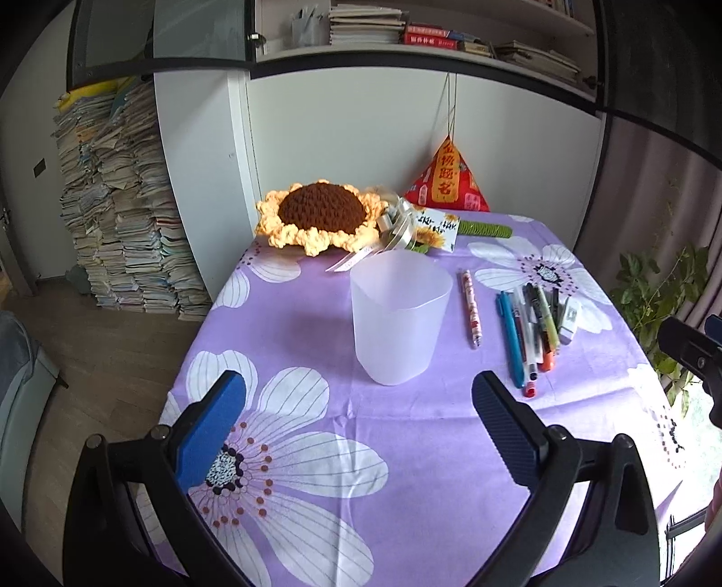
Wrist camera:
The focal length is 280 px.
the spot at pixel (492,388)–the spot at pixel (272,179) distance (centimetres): 73
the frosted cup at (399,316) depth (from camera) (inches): 7
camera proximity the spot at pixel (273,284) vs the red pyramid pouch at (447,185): spot at pixel (273,284)
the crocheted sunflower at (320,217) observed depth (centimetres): 36
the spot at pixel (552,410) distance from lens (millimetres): 197
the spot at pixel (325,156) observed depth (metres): 0.63
